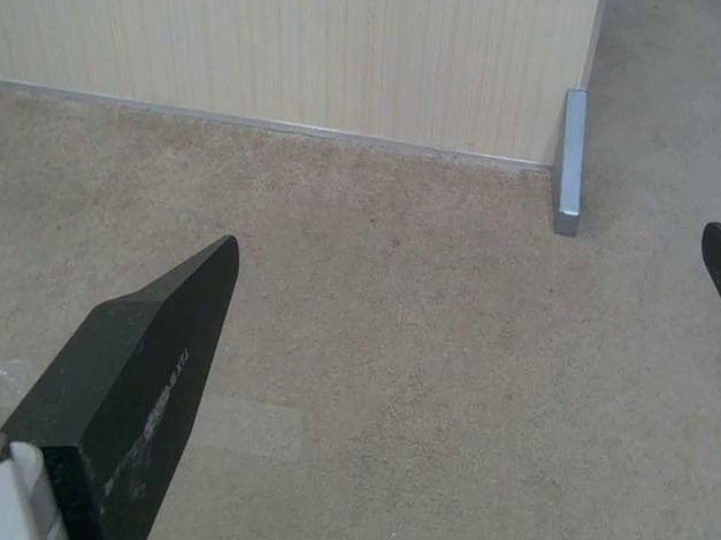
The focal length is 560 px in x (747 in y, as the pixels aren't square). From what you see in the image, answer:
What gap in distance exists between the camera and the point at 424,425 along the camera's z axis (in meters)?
0.58

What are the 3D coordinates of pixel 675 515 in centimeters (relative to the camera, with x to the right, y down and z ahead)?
(30.1, 17.7, 51.3)

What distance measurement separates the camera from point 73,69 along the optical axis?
3.030 ft

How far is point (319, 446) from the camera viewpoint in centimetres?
56.0

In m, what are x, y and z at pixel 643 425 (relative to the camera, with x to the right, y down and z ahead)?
(0.303, 0.126, 0.577)

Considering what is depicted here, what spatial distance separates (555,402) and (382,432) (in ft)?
0.63

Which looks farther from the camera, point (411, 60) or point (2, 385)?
point (411, 60)

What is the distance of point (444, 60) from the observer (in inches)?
32.88

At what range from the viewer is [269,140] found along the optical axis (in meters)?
0.90

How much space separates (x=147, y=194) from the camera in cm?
80.0

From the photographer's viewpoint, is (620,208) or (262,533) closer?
(262,533)

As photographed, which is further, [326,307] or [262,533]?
[326,307]

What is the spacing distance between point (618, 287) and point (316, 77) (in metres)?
0.50

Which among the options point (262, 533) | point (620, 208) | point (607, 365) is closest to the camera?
point (262, 533)

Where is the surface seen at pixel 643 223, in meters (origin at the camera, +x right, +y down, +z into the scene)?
(0.431, -0.053, 0.814)

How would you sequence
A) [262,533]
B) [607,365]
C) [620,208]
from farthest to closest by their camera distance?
1. [620,208]
2. [607,365]
3. [262,533]

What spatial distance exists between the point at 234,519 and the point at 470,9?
592 mm

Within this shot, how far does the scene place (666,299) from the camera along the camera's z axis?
0.71m

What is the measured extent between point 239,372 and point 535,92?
53.8 cm

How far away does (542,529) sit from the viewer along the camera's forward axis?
507 mm

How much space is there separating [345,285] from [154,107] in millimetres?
443

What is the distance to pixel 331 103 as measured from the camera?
2.944 feet

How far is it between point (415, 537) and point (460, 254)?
1.061 ft
